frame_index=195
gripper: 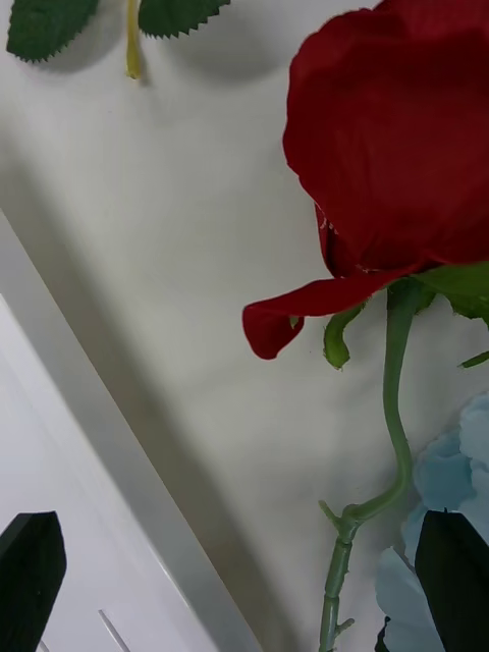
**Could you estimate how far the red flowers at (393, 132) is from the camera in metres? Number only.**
0.085

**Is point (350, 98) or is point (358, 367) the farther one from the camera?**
point (358, 367)

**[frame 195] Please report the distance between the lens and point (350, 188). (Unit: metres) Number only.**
0.092

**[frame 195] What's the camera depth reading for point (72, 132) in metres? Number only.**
0.155

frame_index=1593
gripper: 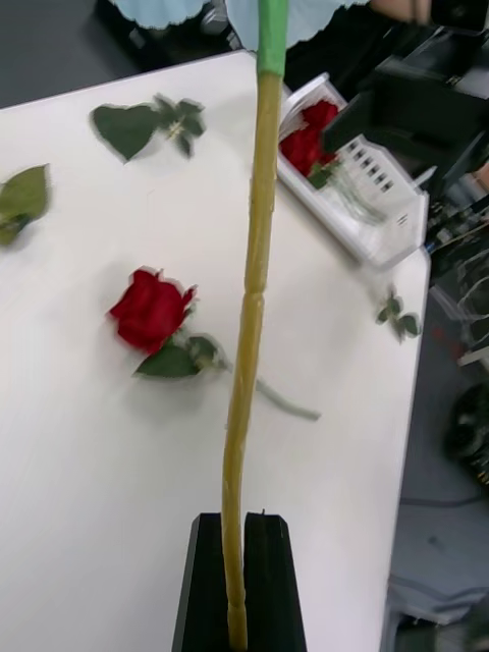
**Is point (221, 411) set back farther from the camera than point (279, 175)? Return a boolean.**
false

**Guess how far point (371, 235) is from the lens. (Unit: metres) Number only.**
0.913

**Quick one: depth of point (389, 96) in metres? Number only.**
0.319

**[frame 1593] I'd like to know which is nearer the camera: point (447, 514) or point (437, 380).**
point (447, 514)

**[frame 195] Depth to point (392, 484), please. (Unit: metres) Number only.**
0.167

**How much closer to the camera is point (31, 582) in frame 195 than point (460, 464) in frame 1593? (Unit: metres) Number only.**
2.121

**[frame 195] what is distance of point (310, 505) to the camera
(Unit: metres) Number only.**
0.176

